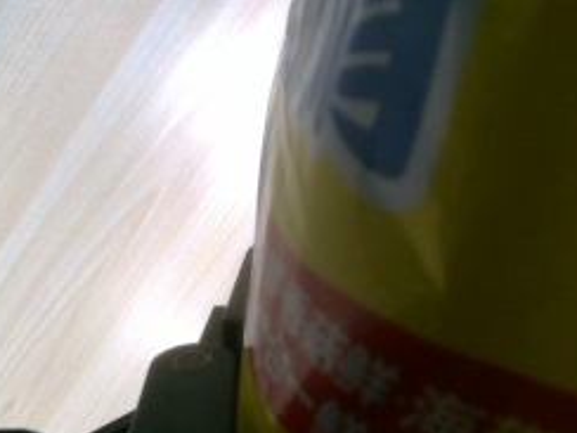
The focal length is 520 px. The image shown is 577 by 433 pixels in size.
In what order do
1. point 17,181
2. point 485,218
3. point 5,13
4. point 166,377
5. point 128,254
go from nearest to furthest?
1. point 485,218
2. point 166,377
3. point 5,13
4. point 17,181
5. point 128,254

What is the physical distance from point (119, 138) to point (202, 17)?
0.067 meters

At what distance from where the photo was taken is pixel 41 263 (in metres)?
0.252

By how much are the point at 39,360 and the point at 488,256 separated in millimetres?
299

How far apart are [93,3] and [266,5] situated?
98mm

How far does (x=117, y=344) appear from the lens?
34.0 centimetres

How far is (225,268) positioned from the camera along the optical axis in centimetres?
39.7

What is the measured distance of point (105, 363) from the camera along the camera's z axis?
340mm

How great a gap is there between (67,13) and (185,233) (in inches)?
6.42

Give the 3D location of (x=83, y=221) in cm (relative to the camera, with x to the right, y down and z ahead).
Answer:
(-9.9, 0.3, 25.7)

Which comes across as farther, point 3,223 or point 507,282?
point 3,223

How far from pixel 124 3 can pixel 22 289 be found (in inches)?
5.54

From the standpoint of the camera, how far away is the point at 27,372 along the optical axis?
0.288 meters

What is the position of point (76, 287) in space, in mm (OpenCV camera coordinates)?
(-113, 38, 280)

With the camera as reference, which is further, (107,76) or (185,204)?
(185,204)

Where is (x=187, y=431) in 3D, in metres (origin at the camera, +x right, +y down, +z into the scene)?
(-0.013, 0.028, 0.067)

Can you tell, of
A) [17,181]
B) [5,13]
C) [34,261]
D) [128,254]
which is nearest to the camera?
[5,13]

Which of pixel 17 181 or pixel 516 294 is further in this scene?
pixel 17 181

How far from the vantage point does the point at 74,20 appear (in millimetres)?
197

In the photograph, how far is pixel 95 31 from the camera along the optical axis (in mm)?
206

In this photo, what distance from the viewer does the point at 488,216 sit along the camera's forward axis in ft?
0.156

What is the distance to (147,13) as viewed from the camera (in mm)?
219

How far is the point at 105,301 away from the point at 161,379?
24.5 centimetres
